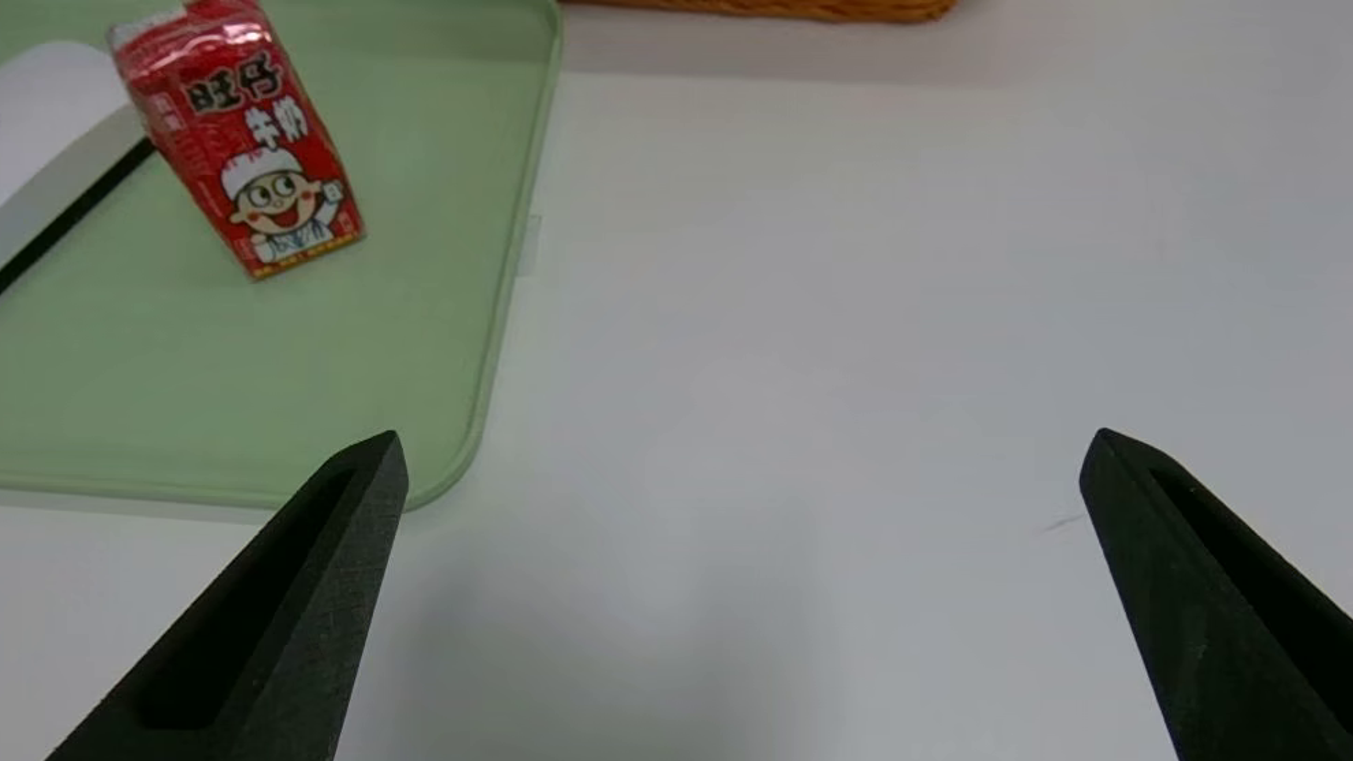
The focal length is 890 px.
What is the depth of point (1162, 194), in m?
0.354
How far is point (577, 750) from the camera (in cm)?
26.3
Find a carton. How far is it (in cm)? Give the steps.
Location: (242, 129)
Opposite edges: (173, 169), (308, 97)
Size in the image = √((308 - 173)² + (169 - 97)²) = 153 px
Physical size ≈ 5.0 cm
Depth = focal length · physical size / size in the image = 890 · 5.0 / 153 = 29.1 cm
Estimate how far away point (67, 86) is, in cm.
34.8
